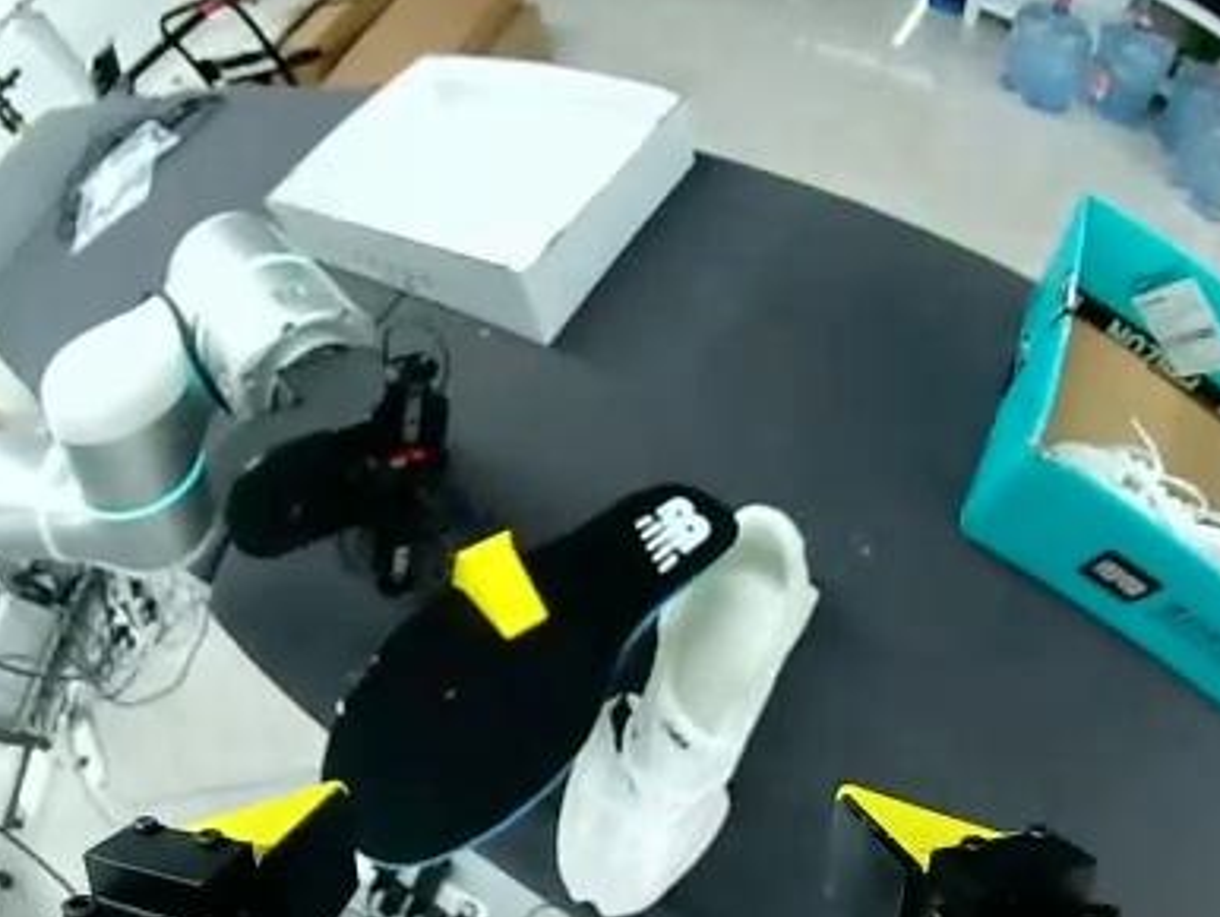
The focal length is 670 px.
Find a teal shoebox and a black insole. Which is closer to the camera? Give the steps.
Teal shoebox: at (1129, 276), depth ≈ 41.5 cm
Black insole: at (459, 725), depth ≈ 23.7 cm
Comparison: 23.7 < 41.5
Closer: black insole
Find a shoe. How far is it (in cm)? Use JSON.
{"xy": [649, 779], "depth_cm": 36.9}
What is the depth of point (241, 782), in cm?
133.3
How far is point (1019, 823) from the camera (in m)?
0.410
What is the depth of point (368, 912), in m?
1.051
